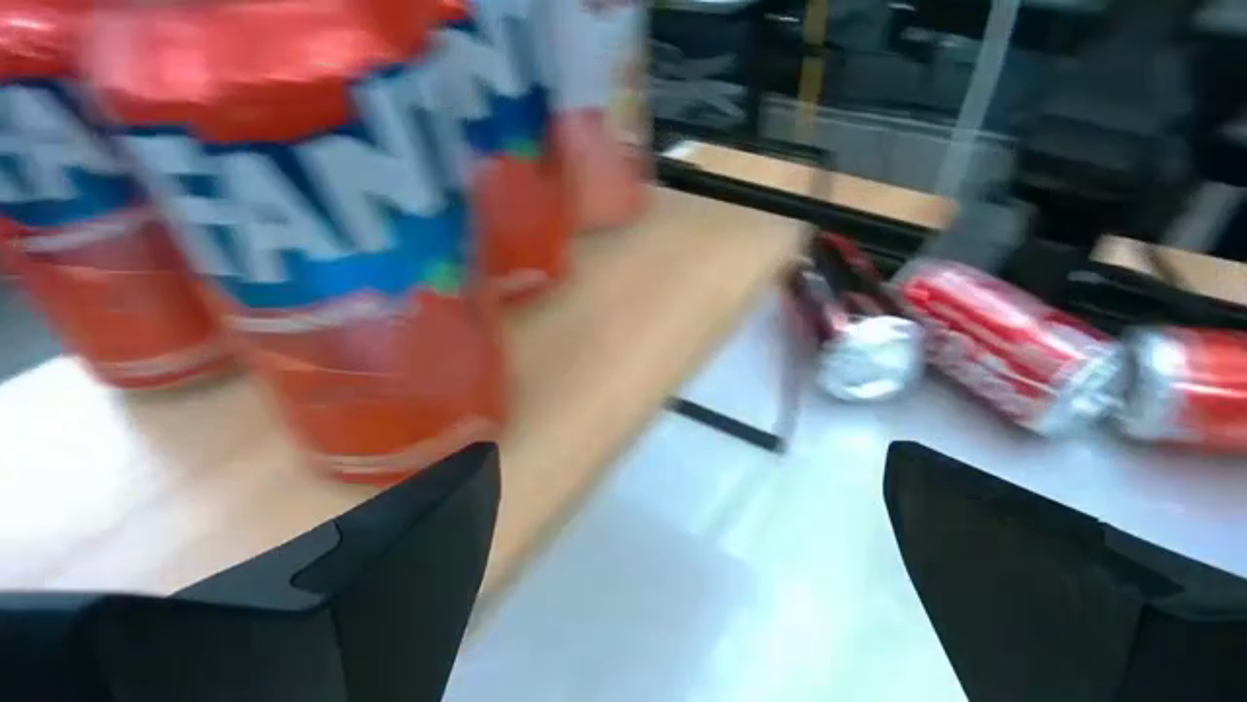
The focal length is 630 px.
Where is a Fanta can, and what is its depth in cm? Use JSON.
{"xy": [269, 96], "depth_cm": 10.6}
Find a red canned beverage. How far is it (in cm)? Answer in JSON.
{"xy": [1033, 359], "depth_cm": 34.3}
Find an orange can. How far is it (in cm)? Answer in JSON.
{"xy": [88, 252], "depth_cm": 16.6}
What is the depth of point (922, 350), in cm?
37.4
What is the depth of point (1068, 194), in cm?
39.1
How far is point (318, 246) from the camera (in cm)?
12.3
